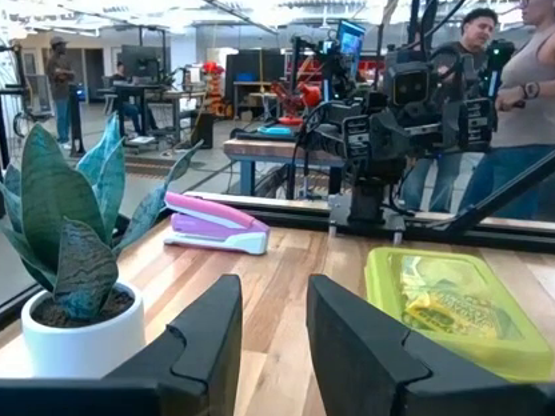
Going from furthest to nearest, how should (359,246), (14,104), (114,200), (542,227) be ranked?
(14,104), (542,227), (359,246), (114,200)

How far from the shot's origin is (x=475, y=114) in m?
0.554

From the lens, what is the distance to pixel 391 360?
0.066 metres

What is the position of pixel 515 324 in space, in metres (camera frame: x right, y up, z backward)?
(0.208, -0.103, -0.392)

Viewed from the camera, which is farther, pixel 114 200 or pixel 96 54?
pixel 96 54

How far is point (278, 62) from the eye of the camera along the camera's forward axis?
4572 mm

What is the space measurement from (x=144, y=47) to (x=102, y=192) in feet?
16.187

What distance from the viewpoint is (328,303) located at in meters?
0.089

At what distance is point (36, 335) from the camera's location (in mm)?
305

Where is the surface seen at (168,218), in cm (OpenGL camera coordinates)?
(-19.8, -1.8, -76.9)

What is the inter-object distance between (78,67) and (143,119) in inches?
38.35

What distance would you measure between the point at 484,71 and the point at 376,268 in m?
0.310

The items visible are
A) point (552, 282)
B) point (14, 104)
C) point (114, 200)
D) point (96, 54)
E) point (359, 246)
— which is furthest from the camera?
point (96, 54)

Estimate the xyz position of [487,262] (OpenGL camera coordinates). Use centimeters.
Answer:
(30.6, -8.0, -65.4)

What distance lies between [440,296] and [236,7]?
490.9cm

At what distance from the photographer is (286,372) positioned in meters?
0.387

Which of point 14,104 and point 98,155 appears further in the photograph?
point 14,104

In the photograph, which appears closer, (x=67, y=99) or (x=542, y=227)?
(x=542, y=227)

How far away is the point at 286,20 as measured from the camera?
474.6 cm

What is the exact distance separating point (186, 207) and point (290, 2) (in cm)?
459.9

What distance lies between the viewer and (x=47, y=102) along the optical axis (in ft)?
15.001

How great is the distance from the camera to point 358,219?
2.468 ft
